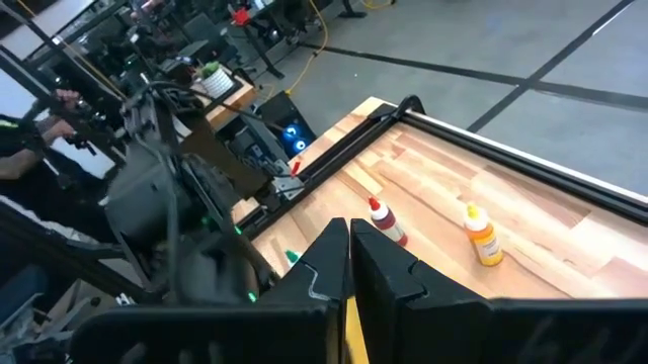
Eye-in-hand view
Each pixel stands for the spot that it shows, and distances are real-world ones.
How distant is point (90, 292) from point (265, 187)?
Answer: The estimated distance from point (90, 292) to point (265, 187) is 2.87 metres.
whats closer to the camera point (90, 292) or point (265, 187)
Answer: Between point (90, 292) and point (265, 187), the one closer to the camera is point (265, 187).
ok so point (480, 80) and point (348, 87), which one is further away from the camera in this shot
Answer: Of point (480, 80) and point (348, 87), the more remote from the camera is point (348, 87).
Depth estimate for point (297, 114), please.
Answer: The distance from the camera to point (297, 114) is 2.14 metres.
Estimate depth: point (502, 79).
Answer: Point (502, 79) sits 2.09 metres from the camera.
What's the z-distance of point (209, 253) from the camera?
Answer: Point (209, 253) appears at a camera distance of 0.24 metres.
Any idea how far point (297, 114) is from point (209, 253)?
Answer: The actual distance between point (297, 114) and point (209, 253) is close to 1.96 metres.
